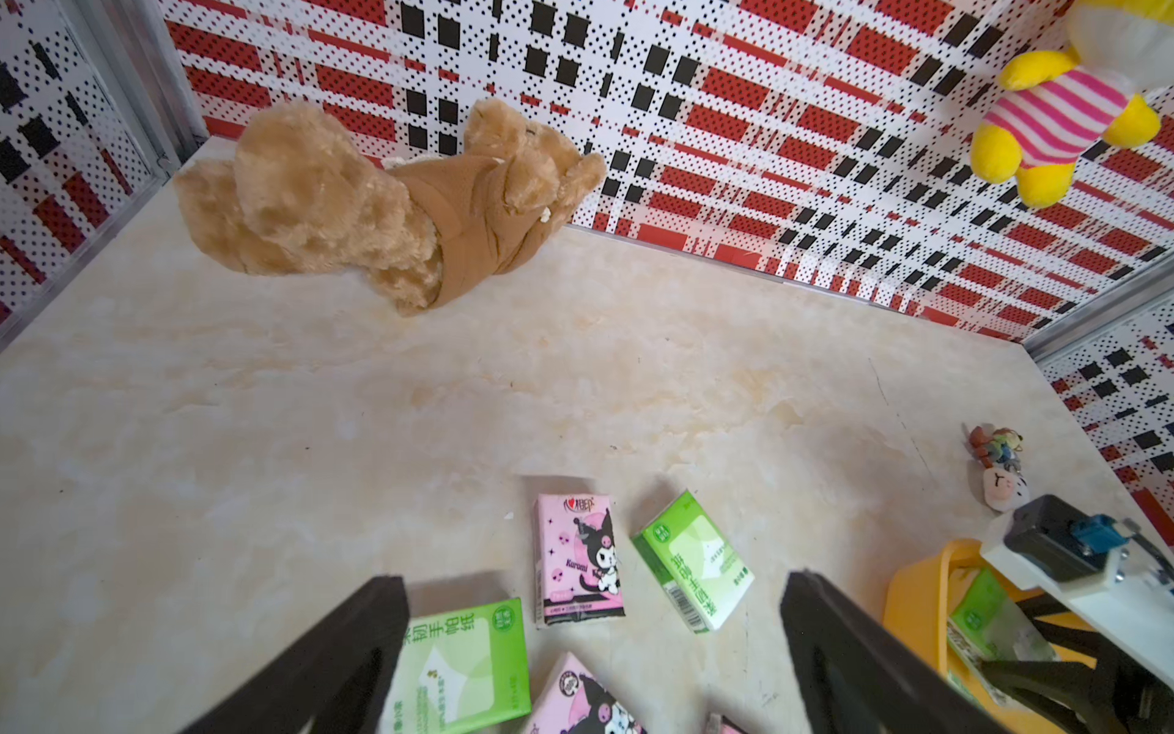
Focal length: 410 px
* **the corner pink packet located at (576, 567) est. width (mm):** 53
* **distance between the corner pink packet located at (576, 567) and the green packet located at (703, 574) (mm):** 89
* **depth of the corner pink packet located at (576, 567) (mm):** 259
